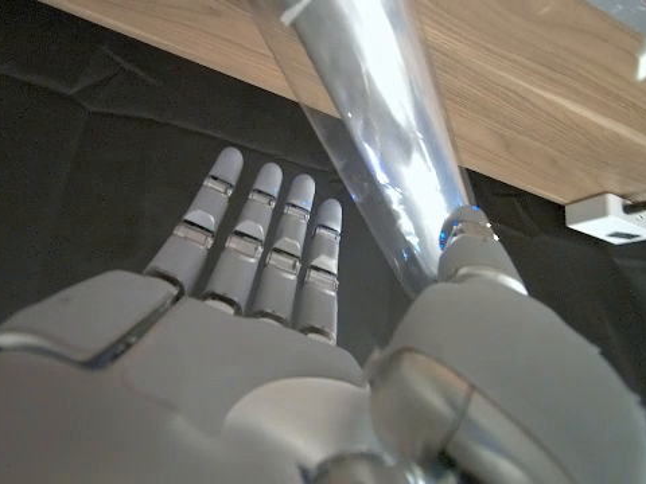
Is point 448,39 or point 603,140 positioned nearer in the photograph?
point 448,39

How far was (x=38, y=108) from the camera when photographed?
0.37 meters

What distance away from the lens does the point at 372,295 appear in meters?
0.48

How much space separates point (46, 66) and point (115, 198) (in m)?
0.20

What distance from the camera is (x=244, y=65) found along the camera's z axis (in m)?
0.44

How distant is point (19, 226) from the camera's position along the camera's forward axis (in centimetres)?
33.2

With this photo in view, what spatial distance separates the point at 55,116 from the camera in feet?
1.22

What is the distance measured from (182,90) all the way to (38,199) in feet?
0.79

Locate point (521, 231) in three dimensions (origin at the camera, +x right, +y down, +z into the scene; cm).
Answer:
(38.5, -1.7, 63.8)

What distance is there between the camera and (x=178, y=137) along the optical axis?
426 mm

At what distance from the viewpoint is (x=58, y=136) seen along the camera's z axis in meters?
0.37

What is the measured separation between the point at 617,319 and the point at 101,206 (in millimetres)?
952

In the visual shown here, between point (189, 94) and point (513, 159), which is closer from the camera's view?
point (189, 94)

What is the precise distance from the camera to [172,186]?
40.7 cm

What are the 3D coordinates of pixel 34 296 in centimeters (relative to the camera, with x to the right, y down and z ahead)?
(-34.9, 6.1, 32.2)

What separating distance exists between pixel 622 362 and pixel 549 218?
28.7 centimetres

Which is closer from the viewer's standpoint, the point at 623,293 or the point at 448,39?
the point at 448,39
